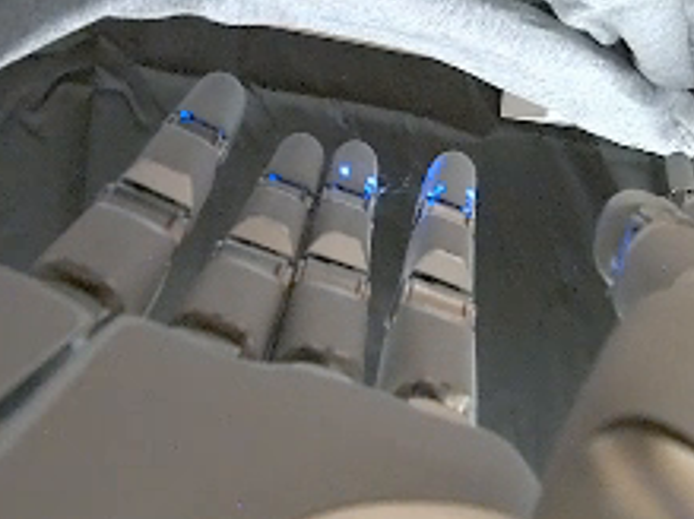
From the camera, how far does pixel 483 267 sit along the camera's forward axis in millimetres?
761

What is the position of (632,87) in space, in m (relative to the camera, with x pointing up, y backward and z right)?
(0.095, -0.398, 0.169)

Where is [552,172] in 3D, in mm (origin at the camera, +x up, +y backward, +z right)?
(99, -822, 249)

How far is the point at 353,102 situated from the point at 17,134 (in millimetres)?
284

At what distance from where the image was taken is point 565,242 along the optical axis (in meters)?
0.843

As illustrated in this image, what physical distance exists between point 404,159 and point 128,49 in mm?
280

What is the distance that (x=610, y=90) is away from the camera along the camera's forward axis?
1.296 ft

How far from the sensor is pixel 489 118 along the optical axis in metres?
0.752

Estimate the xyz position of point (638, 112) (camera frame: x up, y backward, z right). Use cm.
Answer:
(8.5, -41.8, 18.1)

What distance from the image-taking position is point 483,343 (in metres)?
0.768

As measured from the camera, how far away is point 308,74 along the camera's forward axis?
0.608 meters

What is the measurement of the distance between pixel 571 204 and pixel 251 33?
0.462m

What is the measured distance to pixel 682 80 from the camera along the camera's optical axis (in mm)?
377

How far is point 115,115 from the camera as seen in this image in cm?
51.3

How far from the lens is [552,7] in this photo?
0.332 m
